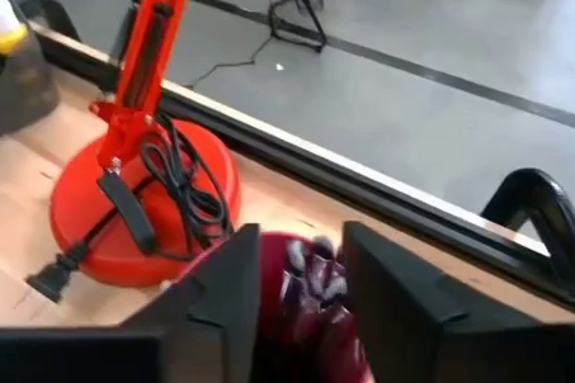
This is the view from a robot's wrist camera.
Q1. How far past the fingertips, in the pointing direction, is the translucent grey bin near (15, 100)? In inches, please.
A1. Something like 10.9 inches.

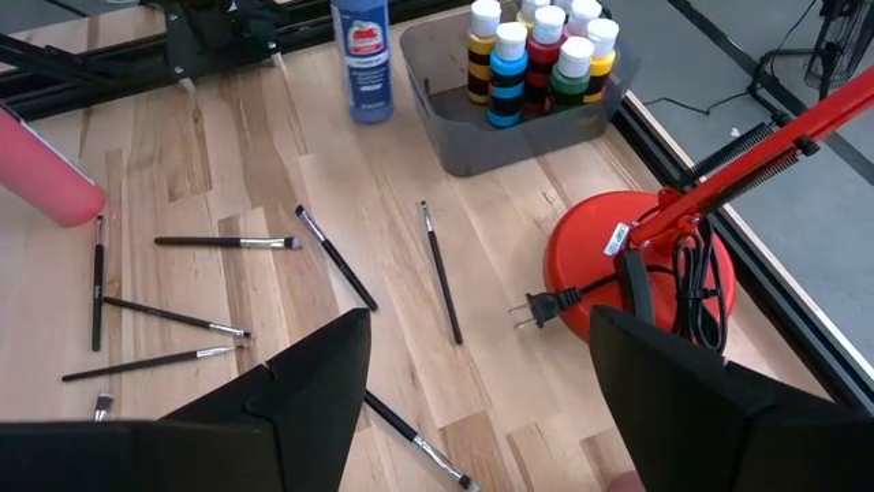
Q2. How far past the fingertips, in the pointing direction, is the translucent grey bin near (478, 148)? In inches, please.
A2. Something like 12.0 inches.

